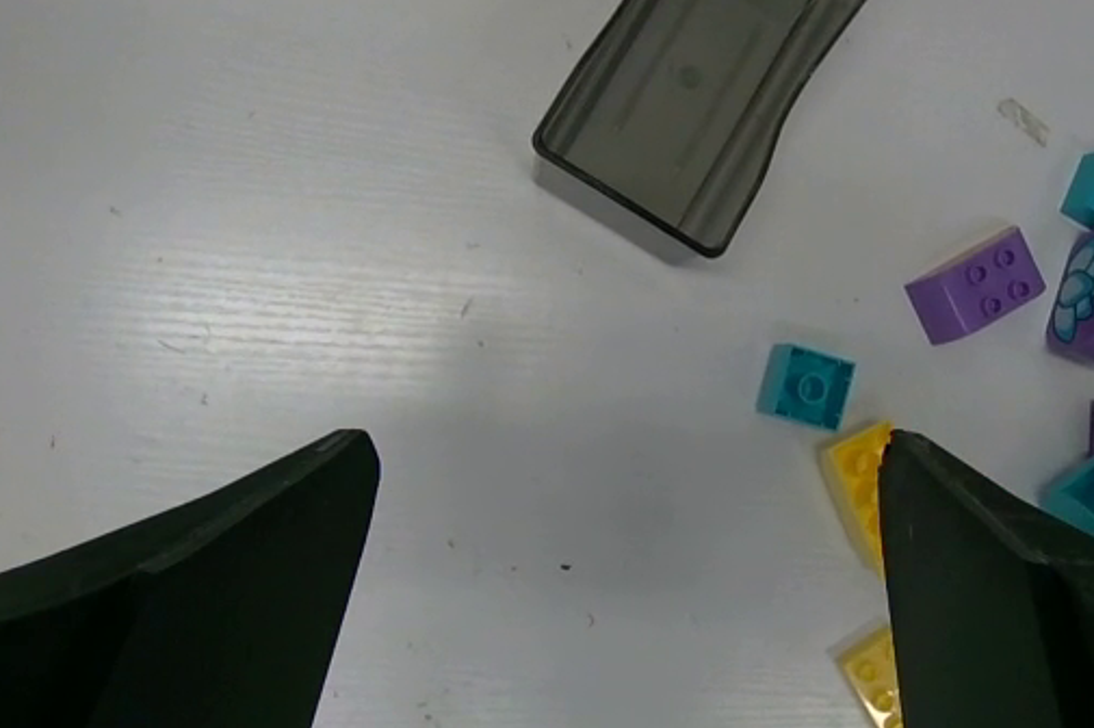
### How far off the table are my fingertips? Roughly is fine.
The drop is 214 millimetres.

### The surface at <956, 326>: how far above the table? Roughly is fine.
It's 15 millimetres up.

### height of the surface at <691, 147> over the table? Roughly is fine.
Its height is 0 millimetres.

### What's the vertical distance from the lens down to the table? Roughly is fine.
The camera is at 362 millimetres.

